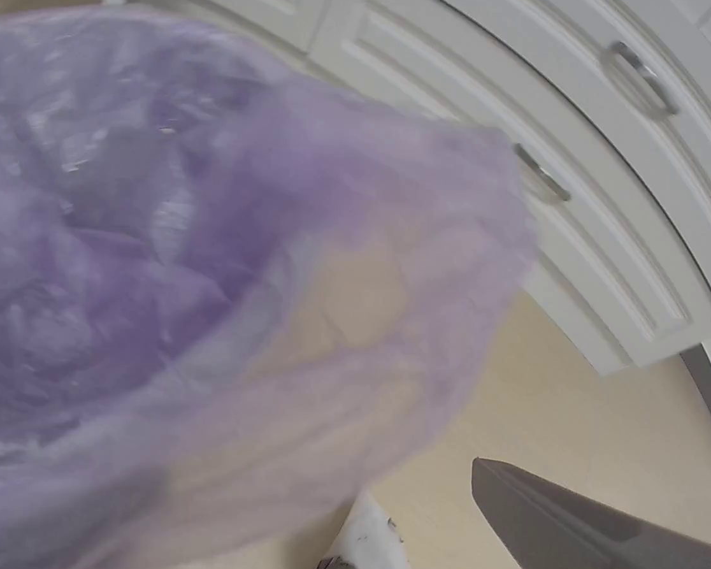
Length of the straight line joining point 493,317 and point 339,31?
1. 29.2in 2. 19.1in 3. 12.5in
2.
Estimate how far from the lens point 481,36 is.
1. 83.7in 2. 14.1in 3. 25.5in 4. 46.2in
2.
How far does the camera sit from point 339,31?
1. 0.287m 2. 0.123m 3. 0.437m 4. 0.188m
3.
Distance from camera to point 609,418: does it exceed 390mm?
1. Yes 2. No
1.
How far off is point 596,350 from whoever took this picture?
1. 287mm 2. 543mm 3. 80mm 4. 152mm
2.
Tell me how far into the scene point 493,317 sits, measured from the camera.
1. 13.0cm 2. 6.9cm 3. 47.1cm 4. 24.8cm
3.
